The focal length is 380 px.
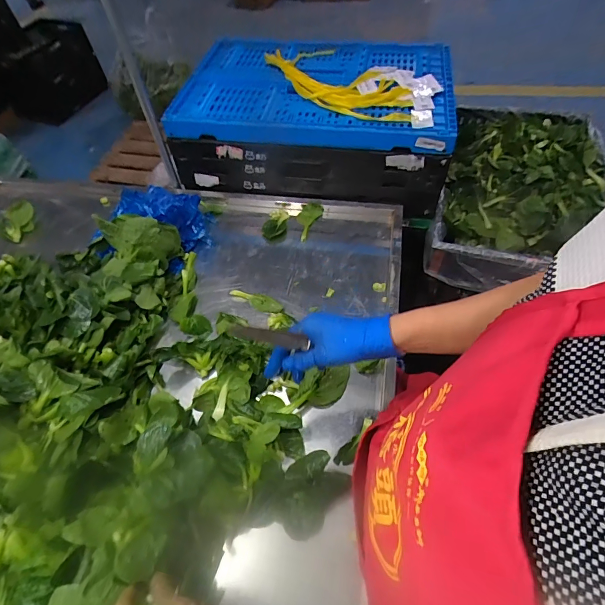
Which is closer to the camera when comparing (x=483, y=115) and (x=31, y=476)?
(x=31, y=476)

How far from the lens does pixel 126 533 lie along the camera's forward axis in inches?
17.55

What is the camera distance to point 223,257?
2.585ft

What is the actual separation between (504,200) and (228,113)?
604 mm

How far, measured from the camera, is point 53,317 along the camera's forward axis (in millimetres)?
619

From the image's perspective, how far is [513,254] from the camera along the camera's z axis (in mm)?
750

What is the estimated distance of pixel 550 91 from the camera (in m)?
2.025

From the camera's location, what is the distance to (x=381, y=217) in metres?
0.815

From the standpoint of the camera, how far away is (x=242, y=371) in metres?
0.621

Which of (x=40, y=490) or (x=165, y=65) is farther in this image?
(x=165, y=65)

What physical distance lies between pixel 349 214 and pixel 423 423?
0.601 metres

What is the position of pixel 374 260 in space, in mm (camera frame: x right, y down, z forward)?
(148, -86, 773)

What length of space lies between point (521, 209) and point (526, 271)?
0.460ft

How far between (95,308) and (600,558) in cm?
66.2

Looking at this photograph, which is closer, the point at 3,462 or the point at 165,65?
the point at 3,462

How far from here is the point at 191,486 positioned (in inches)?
19.06

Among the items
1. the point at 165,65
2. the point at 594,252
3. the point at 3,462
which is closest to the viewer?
the point at 594,252

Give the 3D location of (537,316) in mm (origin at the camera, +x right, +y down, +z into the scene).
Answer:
(145, 9, 233)

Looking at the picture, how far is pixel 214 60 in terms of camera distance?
33.25 inches

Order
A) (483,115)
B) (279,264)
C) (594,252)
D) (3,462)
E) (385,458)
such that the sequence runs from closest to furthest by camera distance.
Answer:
1. (594,252)
2. (385,458)
3. (3,462)
4. (279,264)
5. (483,115)

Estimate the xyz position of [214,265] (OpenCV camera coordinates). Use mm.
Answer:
(-181, -76, 778)

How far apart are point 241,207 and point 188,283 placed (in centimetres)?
23.1

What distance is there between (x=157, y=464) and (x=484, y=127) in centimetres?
103.4
